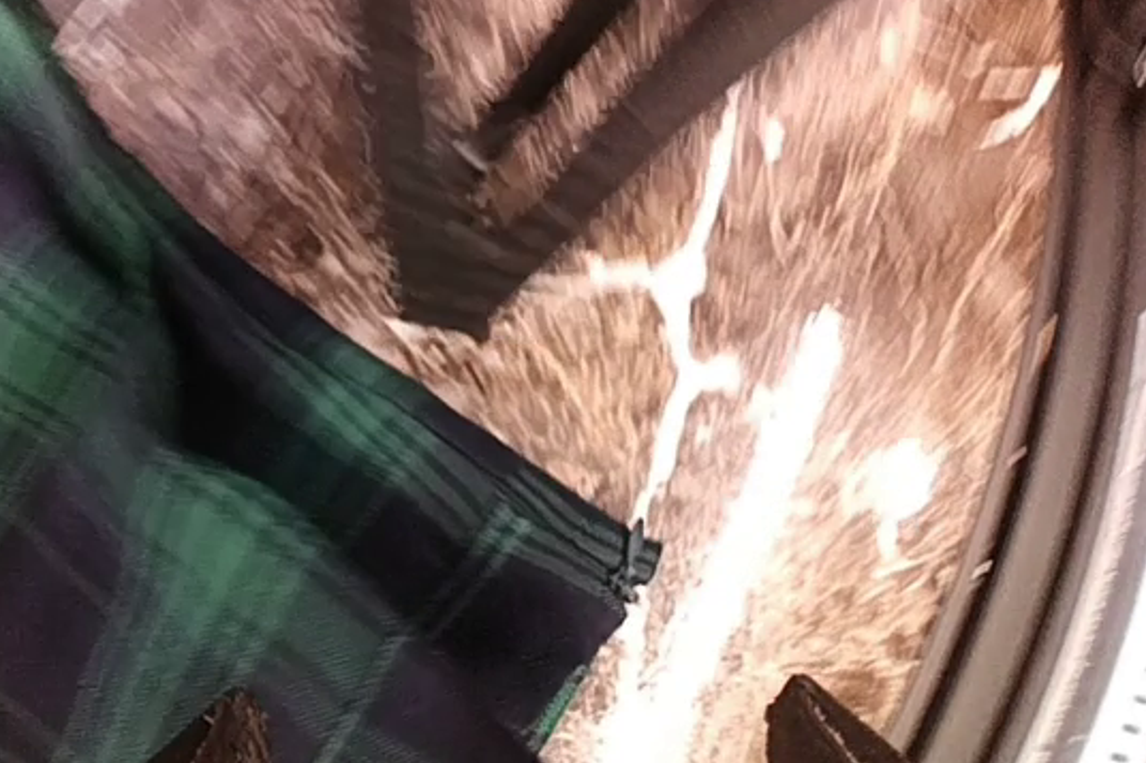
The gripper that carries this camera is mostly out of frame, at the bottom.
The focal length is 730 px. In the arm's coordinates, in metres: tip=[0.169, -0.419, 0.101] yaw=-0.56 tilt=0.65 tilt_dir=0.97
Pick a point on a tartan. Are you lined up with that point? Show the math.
Tartan: at (140, 494)
Spot straight below the gripper: (510, 643)
Offset right in the image ≈ -0.080 m
Offset up in the image ≈ 0.032 m
Image right, in the arm's axes = (cos(yaw), sin(yaw)) = (cos(-0.56), sin(-0.56)) = (0.847, -0.531)
Image up, in the arm's axes = (-sin(yaw), cos(yaw)) = (0.531, 0.847)
Move = offset right · image right + offset up · image up = -0.080 · (0.847, -0.531) + 0.032 · (0.531, 0.847) = (-0.051, 0.070) m
New position = tip + move = (0.169, -0.419) + (-0.051, 0.070) = (0.118, -0.349) m
Distance to move = √((-0.051)² + 0.070²) = 0.087 m
Lined up (within 0.02 m)? 0.087 ≥ 0.02, so no
